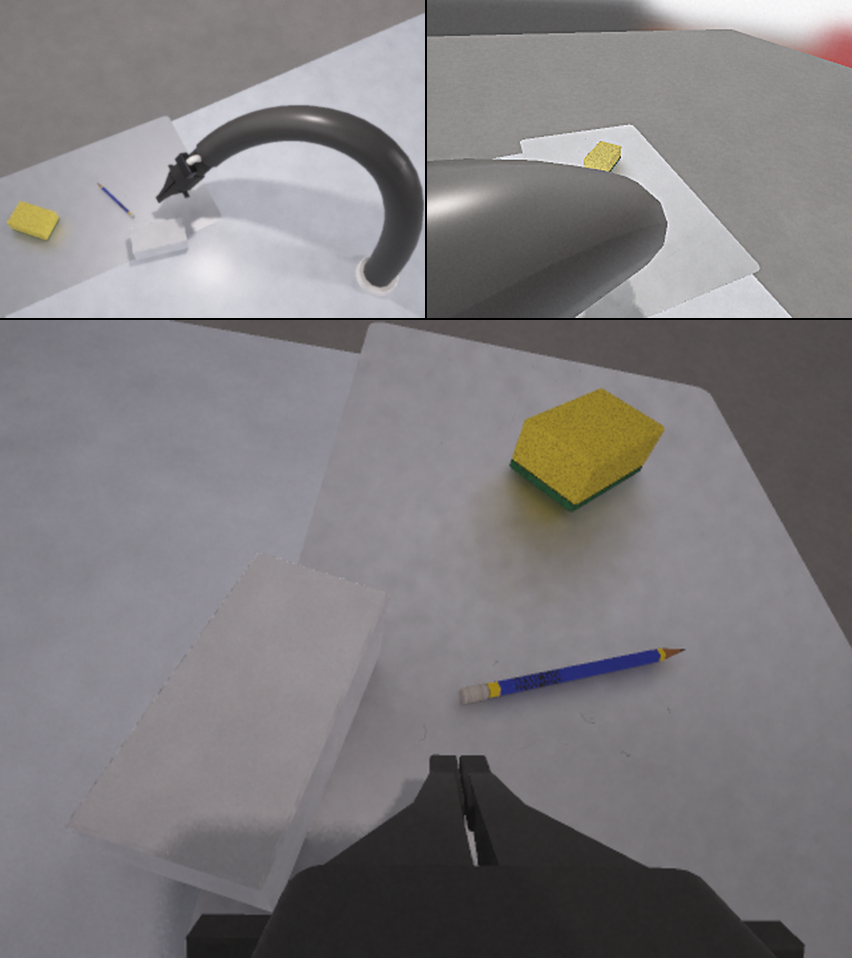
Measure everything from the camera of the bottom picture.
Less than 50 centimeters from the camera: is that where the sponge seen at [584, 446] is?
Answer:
Yes.
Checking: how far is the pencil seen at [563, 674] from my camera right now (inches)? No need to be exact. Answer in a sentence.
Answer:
The z-distance from the camera to the pencil seen at [563, 674] is 10 inches.
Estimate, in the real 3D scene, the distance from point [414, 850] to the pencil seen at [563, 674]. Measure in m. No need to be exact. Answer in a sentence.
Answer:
The 3D distance between point [414, 850] and the pencil seen at [563, 674] comes to 0.19 meters.
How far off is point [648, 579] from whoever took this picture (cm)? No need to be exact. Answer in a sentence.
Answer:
The range from the camera to point [648, 579] is 33 centimeters.
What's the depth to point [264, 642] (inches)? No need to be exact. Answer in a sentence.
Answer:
Point [264, 642] is at a depth of 8 inches.
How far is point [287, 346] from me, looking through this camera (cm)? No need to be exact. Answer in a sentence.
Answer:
Point [287, 346] sits 43 centimeters from the camera.
